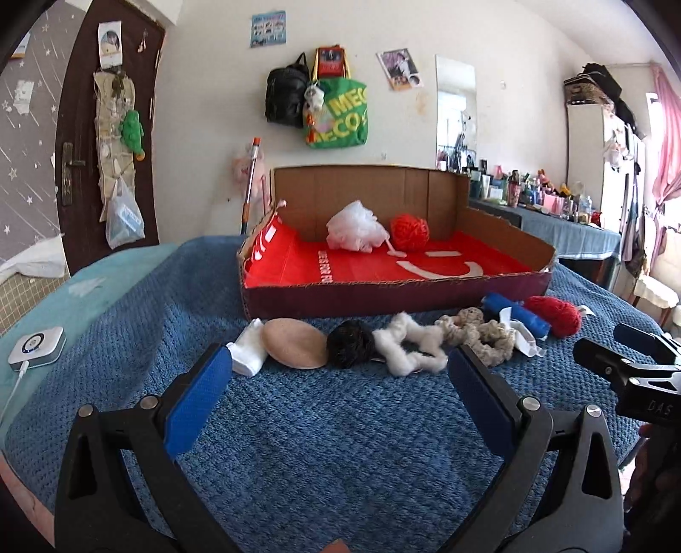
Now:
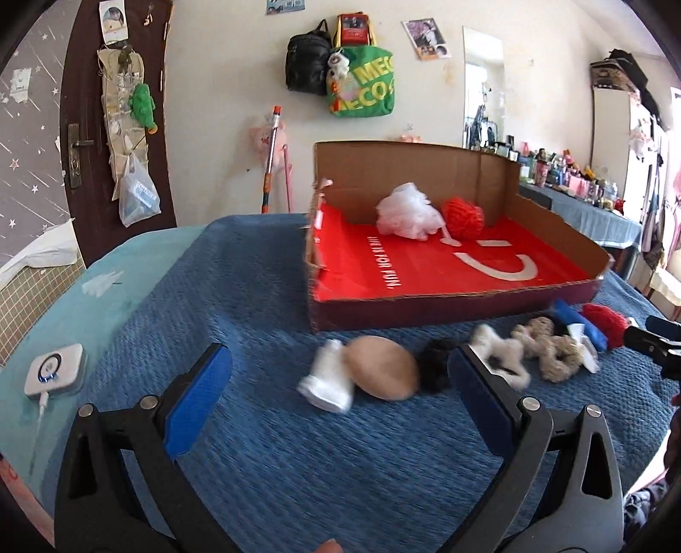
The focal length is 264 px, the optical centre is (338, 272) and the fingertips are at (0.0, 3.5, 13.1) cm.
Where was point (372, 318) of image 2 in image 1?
[295, 306]
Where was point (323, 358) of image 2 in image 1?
[244, 333]
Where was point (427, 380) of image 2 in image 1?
[334, 355]
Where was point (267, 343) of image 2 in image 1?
[208, 326]
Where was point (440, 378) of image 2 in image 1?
[341, 352]
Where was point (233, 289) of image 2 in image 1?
[192, 290]
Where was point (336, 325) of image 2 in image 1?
[266, 313]
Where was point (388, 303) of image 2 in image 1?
[303, 289]
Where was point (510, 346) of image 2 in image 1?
[429, 331]
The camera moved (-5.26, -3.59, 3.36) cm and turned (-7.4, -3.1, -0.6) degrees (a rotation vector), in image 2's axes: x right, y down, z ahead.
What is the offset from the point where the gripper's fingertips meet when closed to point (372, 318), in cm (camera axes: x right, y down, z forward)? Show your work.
Same point in image 1: (295, 306)
Lens distortion: small
With the camera's turn undone = (295, 306) rotated by (7.4, 3.1, 0.6) degrees = (310, 271)
Shift in x = 310 - 372 = -62 px
Pixels from centre = 310 - 338 = -28 px
Depth = (focal length * move right - pixels from centre * move ahead) / shift = (264 * (-5.26) - (-28) * 3.36) / (-62) = (-1388.64 - (-94.08)) / (-62) = -1294.56 / (-62) = 20.9 cm
Right of the camera ~ 2.8 cm
Down from the camera ~ 3.8 cm
From the fingertips = (right, down, depth) - fingertips = (2.8, 3.8, 20.9) - (0.0, 3.5, 13.1) = (2.8, 0.3, 7.8) cm
Would closing now pinch that exact spot? no
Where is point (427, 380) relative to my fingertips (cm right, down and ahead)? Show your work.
Same point in image 1: (334, 355)
Lens distortion: too large to triangulate
Depth by eye ~ 15.8 cm
Right of the camera ~ 6.0 cm
Down from the camera ~ 7.2 cm
From the fingertips = (right, down, depth) - fingertips = (6.0, 7.2, 15.8) - (0.0, 3.5, 13.1) = (6.0, 3.7, 2.7) cm
Would closing now pinch that exact spot? no
